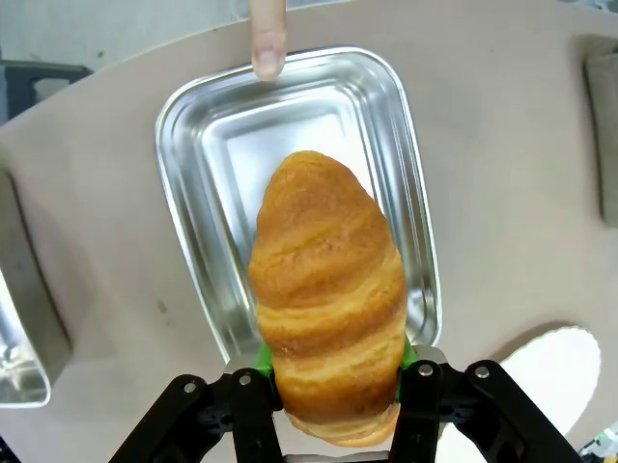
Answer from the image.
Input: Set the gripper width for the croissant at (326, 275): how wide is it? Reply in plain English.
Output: To fit around the croissant at (326, 275), the fingers should spread 4.9 cm.
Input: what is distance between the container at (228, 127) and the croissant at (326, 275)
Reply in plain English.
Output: The direct distance between the container at (228, 127) and the croissant at (326, 275) works out to 14.4 cm.
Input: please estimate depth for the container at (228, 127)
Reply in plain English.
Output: From the viewpoint of this photo, the container at (228, 127) is 20.6 cm away.
